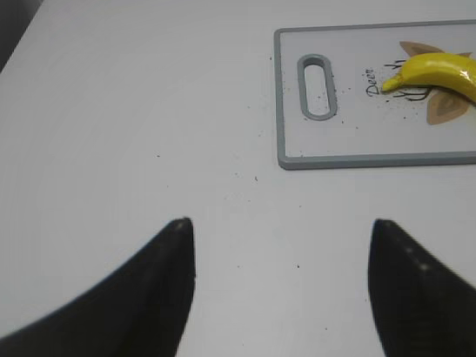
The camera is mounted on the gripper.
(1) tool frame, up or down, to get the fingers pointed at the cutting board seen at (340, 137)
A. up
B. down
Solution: B.
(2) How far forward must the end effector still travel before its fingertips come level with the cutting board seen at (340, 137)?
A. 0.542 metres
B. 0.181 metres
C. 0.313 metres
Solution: C.
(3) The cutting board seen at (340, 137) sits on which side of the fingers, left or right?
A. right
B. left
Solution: A.
